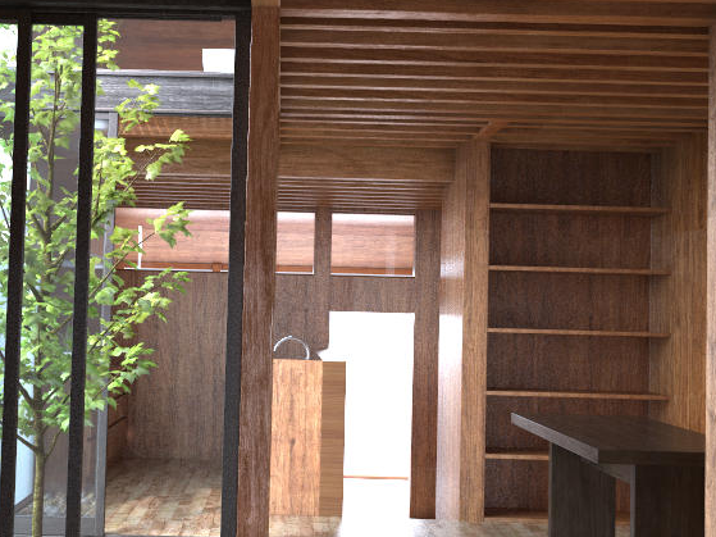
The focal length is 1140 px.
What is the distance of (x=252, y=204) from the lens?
3.97m

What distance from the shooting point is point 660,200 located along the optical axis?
7287 millimetres

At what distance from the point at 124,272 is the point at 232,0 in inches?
220

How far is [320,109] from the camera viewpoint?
6117mm

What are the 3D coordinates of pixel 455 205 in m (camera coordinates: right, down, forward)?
(0.62, -0.40, 7.35)

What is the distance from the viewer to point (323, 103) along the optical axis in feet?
19.4

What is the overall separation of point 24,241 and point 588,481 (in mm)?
3381

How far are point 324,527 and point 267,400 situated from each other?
109 inches

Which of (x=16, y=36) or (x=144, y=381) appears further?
(x=144, y=381)

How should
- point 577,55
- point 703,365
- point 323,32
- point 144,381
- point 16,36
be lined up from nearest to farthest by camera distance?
point 16,36 → point 323,32 → point 577,55 → point 703,365 → point 144,381

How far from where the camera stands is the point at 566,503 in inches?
238

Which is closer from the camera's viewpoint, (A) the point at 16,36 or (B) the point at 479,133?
(A) the point at 16,36

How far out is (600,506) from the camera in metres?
6.06

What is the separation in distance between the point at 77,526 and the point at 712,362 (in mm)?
2317

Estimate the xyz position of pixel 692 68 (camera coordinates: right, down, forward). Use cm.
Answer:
(141, -84, 491)

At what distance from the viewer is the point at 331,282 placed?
30.9ft

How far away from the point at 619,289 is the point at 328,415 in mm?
2063

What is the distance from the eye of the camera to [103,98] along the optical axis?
6.04 m

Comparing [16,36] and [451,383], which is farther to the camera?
[451,383]

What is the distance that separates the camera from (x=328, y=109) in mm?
5987

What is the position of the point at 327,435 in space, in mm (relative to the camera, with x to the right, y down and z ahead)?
(-189, 1007, 6889)

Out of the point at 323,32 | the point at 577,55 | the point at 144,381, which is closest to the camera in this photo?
the point at 323,32

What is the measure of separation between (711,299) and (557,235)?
3.27 metres
